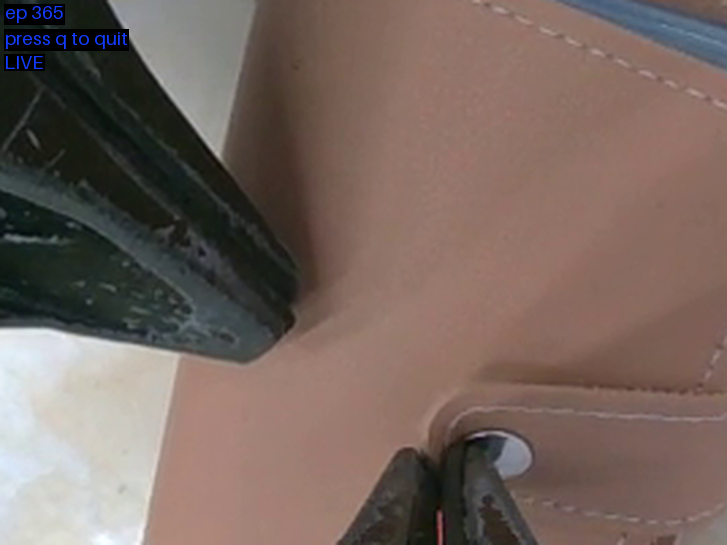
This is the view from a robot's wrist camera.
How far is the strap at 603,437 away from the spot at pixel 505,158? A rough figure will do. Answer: About 36 mm, straight-line.
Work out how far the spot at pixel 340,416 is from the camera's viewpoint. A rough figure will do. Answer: 156 mm from the camera.
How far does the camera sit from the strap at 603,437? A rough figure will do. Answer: Approximately 141 mm.
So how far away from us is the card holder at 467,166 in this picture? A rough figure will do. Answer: Maybe 140 mm.
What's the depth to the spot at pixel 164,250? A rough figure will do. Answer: 124 mm or so.
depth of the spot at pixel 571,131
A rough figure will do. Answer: Estimated at 134 mm.
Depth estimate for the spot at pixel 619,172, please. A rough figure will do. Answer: 134 mm, roughly.
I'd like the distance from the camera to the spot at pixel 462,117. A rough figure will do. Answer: It's about 139 mm away.
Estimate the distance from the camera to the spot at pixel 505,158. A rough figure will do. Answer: I'd estimate 138 mm.
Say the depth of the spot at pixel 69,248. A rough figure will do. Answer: Its depth is about 126 mm.
